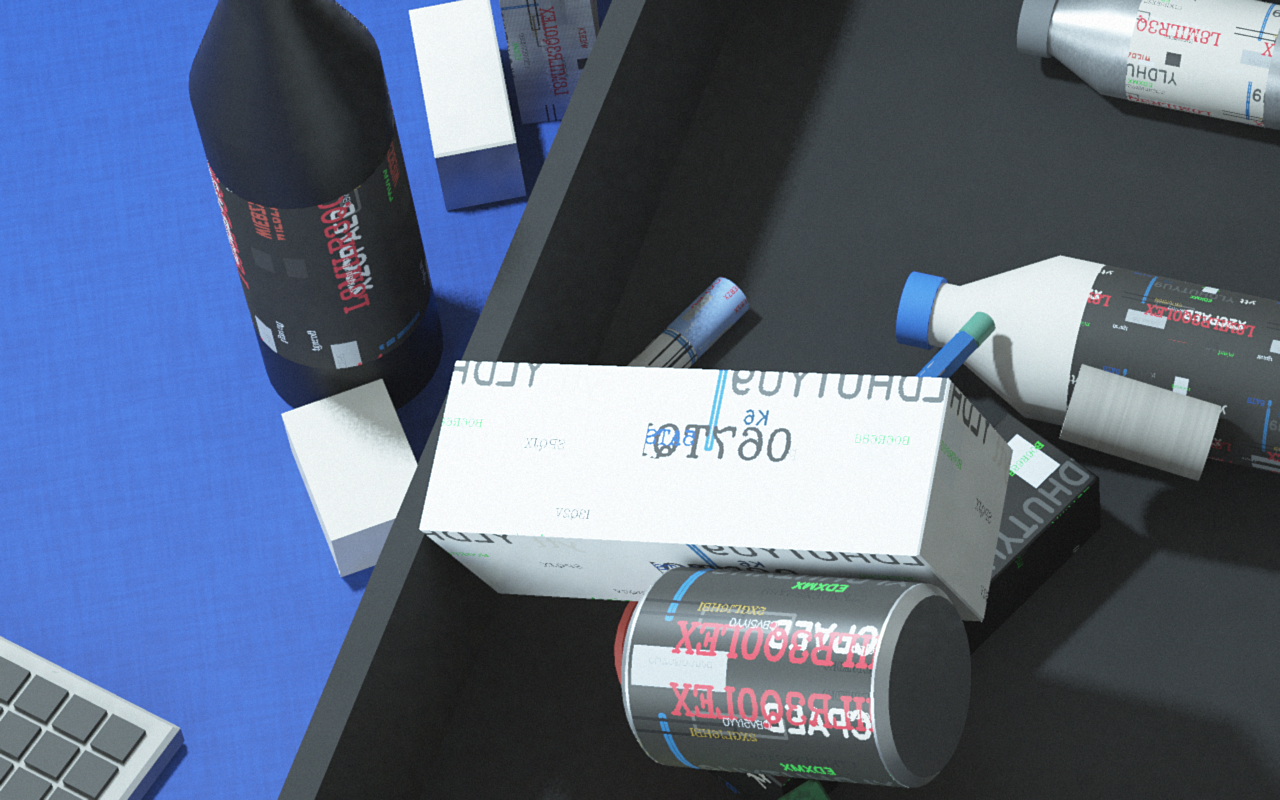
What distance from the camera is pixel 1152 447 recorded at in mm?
1887

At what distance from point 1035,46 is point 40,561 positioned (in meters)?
0.472

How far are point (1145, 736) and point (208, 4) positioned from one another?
1.833 ft

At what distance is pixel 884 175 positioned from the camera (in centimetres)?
205.3

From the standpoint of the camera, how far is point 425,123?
209.6cm

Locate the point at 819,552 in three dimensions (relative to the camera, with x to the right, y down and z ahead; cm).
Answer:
(6.5, 5.5, 175.5)

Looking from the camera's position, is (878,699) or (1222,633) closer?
(878,699)

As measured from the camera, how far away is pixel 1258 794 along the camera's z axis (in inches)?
73.53

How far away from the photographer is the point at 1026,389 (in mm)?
1933

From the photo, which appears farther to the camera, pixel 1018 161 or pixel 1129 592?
pixel 1018 161

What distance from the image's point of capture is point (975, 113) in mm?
2067

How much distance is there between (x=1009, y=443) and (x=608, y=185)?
198 mm

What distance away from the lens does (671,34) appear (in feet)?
6.617

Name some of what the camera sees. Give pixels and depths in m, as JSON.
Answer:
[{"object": "battery", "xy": [695, 328], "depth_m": 1.996}, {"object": "can", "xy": [797, 675], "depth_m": 1.729}]

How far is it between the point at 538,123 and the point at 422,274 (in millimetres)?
140

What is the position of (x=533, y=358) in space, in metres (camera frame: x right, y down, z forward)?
(-0.042, -0.017, 1.923)

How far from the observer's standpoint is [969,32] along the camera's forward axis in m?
2.092

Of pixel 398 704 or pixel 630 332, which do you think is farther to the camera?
pixel 630 332
